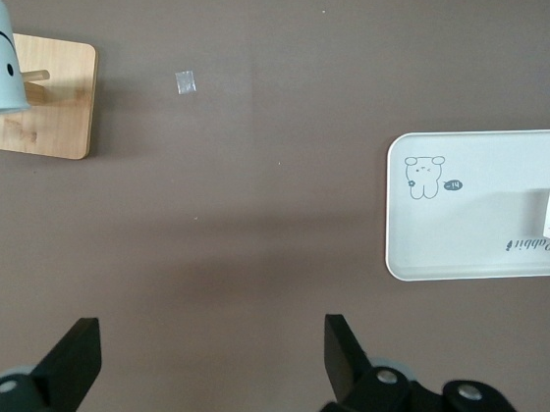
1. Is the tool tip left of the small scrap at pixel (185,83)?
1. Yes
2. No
2
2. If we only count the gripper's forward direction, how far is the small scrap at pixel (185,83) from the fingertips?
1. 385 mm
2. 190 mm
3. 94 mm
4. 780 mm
1
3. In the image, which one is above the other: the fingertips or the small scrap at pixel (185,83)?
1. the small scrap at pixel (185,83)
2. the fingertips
1
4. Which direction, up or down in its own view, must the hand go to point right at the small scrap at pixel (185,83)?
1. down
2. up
2
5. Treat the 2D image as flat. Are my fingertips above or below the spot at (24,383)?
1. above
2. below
1
